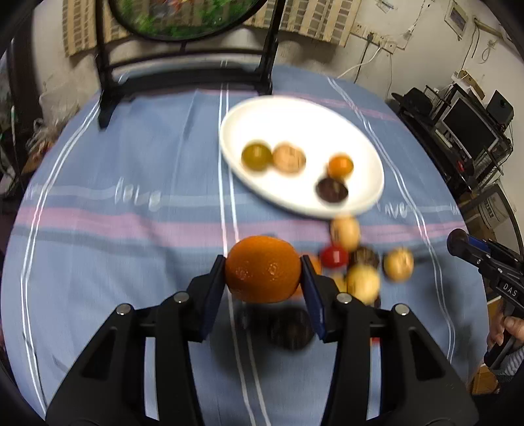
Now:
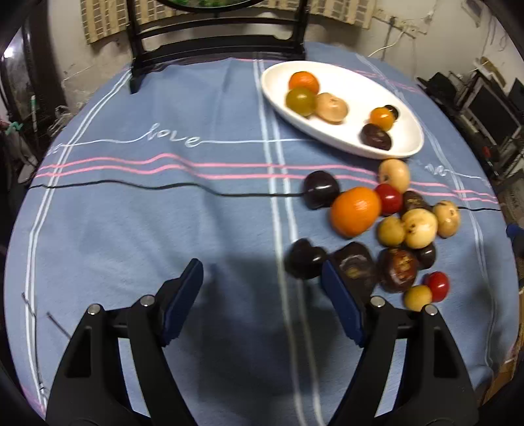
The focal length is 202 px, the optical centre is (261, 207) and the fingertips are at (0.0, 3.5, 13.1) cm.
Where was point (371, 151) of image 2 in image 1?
[322, 211]
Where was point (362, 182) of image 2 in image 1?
[311, 240]
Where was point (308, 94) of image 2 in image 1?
[262, 152]
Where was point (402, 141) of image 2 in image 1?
[360, 188]
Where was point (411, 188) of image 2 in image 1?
[362, 241]
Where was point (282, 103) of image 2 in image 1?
[238, 158]
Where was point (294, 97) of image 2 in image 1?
[249, 154]
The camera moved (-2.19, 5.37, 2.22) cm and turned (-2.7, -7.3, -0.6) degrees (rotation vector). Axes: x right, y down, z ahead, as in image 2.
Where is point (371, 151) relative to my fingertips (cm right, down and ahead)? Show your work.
In image 1: (322, 211)
Lens distortion: too large to triangulate
Depth ≈ 17.7 cm
Right of the camera ≈ 11.2 cm
Down from the camera ≈ -5.7 cm
Offset = (right, down, depth) - fingertips = (11.2, -5.7, 17.7) - (0.0, 3.5, 13.1) = (11.2, -9.2, 4.6) cm
Between the fingers? no
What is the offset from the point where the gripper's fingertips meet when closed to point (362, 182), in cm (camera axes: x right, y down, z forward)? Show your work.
In image 1: (311, 240)
Lens distortion: too large to triangulate
Depth ≈ 19.8 cm
Right of the camera ≈ 10.9 cm
Down from the camera ≈ -2.8 cm
Offset = (right, down, depth) - fingertips = (10.9, -2.8, 19.8) - (0.0, 3.5, 13.1) = (10.9, -6.3, 6.7) cm
Between the fingers? no
